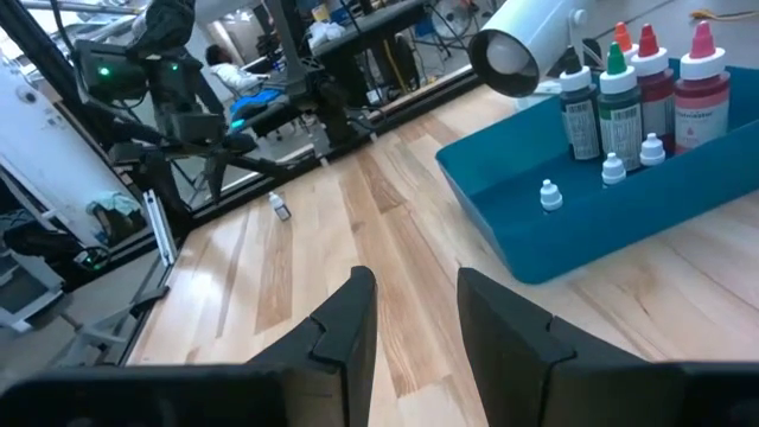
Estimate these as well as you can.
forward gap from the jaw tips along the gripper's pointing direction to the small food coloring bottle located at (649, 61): 25.6 centimetres
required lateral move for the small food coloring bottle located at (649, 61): Right
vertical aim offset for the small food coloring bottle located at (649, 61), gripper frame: Up: 6.5 centimetres
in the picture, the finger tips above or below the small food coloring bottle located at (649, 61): Below
